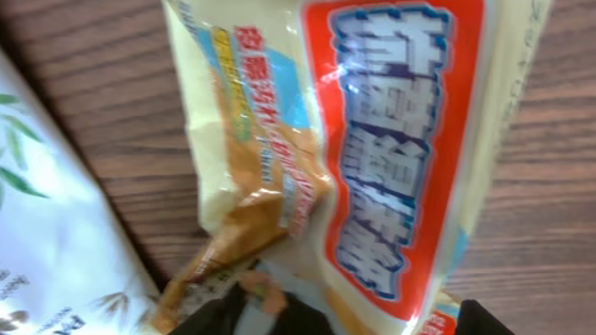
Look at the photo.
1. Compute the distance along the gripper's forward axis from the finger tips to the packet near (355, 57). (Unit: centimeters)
That'd be 2.9 centimeters.
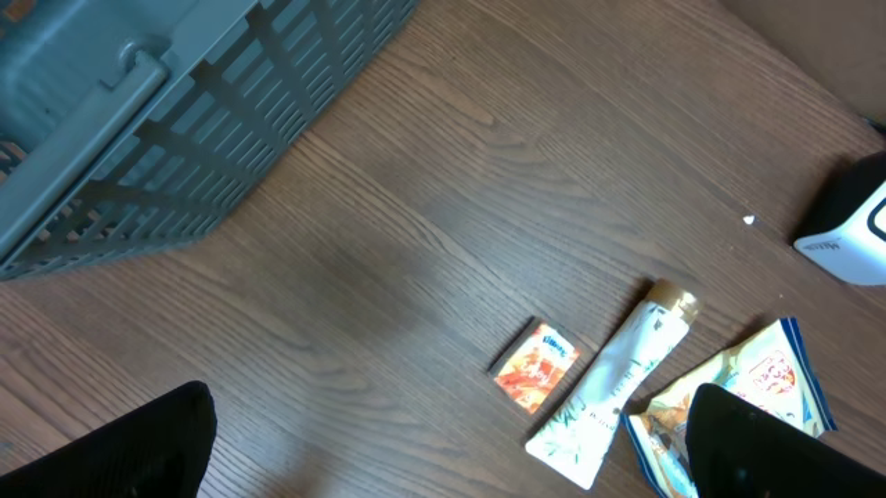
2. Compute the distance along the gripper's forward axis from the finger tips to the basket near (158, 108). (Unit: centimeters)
That'd be 14.0 centimeters.
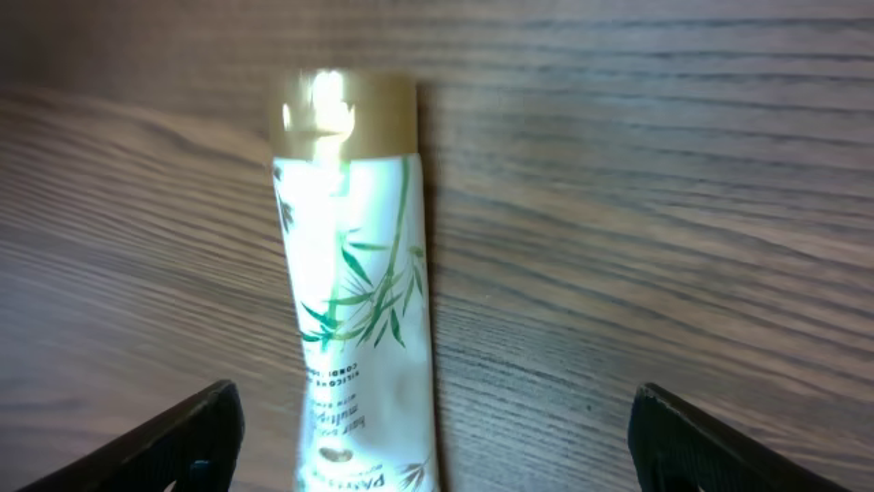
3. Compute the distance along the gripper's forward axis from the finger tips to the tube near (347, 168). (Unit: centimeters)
That'd be 5.8 centimeters.
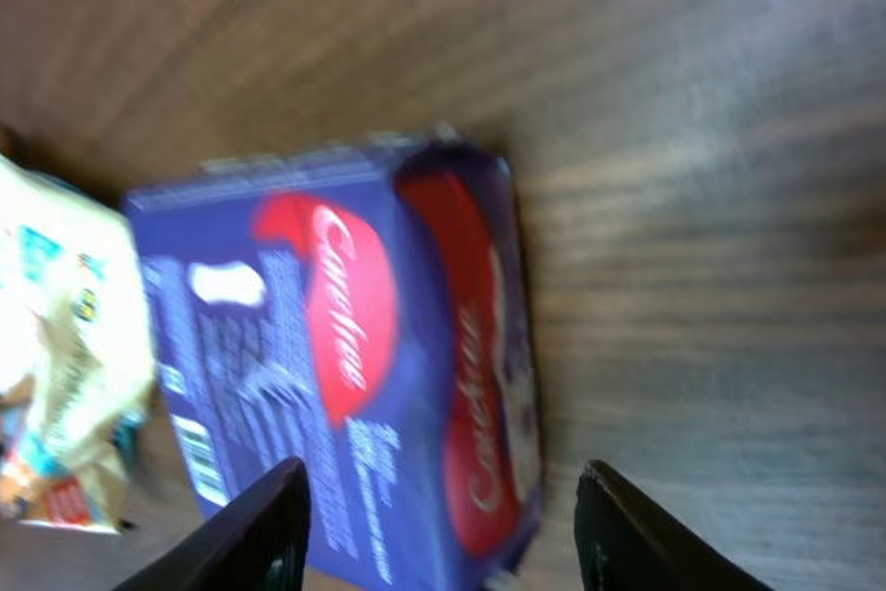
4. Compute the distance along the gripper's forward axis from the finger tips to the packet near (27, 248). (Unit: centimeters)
That'd be 16.6 centimeters.
